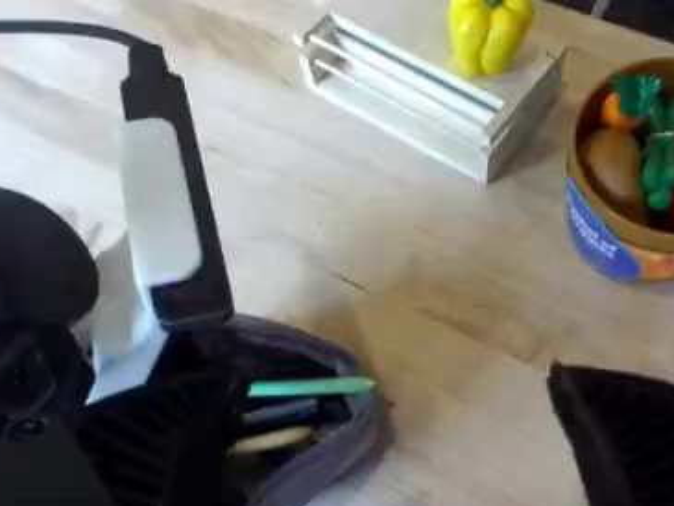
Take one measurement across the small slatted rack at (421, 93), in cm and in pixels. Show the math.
Real size: about 20.0 cm
Edges: (308, 83), (541, 118)
Apparent size = sqrt((541 - 308)^2 + (118 - 83)^2) = 236 px
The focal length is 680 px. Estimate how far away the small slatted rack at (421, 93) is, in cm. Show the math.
Distance = focal length * real size / apparent size = 680 * 20.0 / 236 = 57.6 cm
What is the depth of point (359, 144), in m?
0.565
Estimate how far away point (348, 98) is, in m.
0.576
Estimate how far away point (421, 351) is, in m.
0.498
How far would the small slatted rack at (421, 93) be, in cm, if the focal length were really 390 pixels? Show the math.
Distance = focal length * real size / apparent size = 390 * 20.0 / 236 = 33.1 cm
